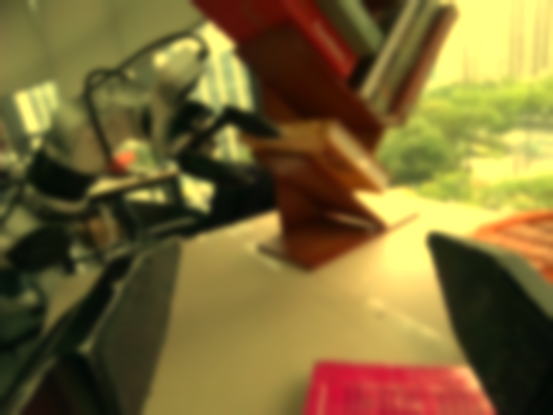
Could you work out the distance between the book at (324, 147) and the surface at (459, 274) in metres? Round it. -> 0.32m.
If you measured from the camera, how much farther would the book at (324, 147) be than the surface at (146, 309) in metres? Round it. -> 0.32m.
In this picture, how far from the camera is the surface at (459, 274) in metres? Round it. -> 0.09m.
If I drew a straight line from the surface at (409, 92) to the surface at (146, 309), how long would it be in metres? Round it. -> 0.45m.
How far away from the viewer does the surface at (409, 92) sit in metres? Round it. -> 0.43m.
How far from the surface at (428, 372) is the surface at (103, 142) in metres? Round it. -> 0.37m.
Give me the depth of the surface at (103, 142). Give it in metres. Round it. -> 0.36m.
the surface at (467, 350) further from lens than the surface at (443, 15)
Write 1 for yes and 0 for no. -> 0
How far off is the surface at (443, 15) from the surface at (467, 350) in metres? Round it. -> 0.48m.
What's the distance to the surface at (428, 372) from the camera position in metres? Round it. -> 0.23m.
